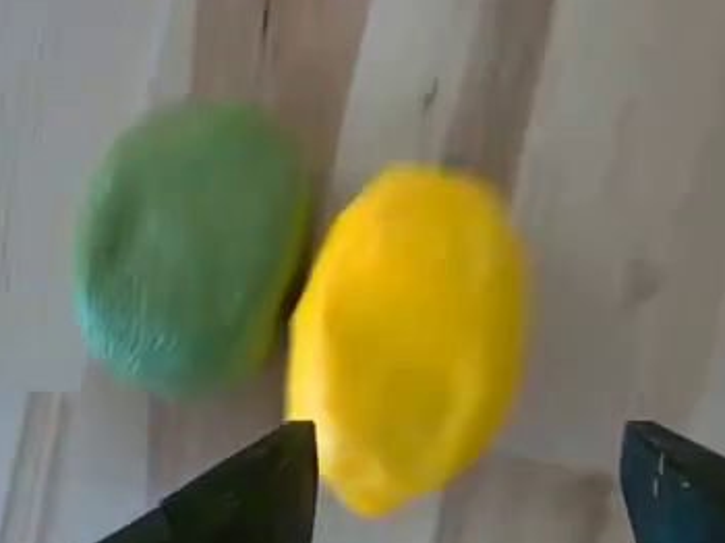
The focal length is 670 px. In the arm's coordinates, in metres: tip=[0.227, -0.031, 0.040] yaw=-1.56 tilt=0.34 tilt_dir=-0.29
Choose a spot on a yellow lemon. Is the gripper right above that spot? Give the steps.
Yellow lemon: pixel (411, 334)
Going straight down, the gripper lands at: (461, 439)
Error right in the picture: about -0.010 m
Error up in the picture: about 0.020 m
Picture right, in the arm's axes = (cos(yaw), sin(yaw)) = (cos(-1.56), sin(-1.56)) = (0.011, -1.000)
Picture up, in the arm's axes = (-sin(yaw), cos(yaw)) = (1.000, 0.011)
Move = error right * picture right + error up * picture up = -0.010 * (0.011, -1.000) + 0.020 * (1.000, 0.011) = (0.020, 0.010) m
Target = tip + move = (0.227, -0.031) + (0.020, 0.010) = (0.247, -0.021) m
Length of the move = sqrt(0.020^2 + 0.010^2) = 0.022 m
Lined up (within 0.02 m)? 0.022 >= 0.02, so no
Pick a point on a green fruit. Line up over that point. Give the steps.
Green fruit: pixel (191, 241)
Going straight down, the gripper lands at: (461, 439)
Error right in the picture: about -0.049 m
Error up in the picture: about 0.037 m
Picture right, in the arm's axes = (cos(yaw), sin(yaw)) = (cos(-1.56), sin(-1.56)) = (0.011, -1.000)
Picture up, in the arm's axes = (-sin(yaw), cos(yaw)) = (1.000, 0.011)
Move = error right * picture right + error up * picture up = -0.049 * (0.011, -1.000) + 0.037 * (1.000, 0.011) = (0.036, 0.049) m
Target = tip + move = (0.227, -0.031) + (0.036, 0.049) = (0.263, 0.018) m
Length of the move = sqrt(0.036^2 + 0.049^2) = 0.061 m
Lined up already (within 0.02 m)? 0.061 >= 0.02, so no
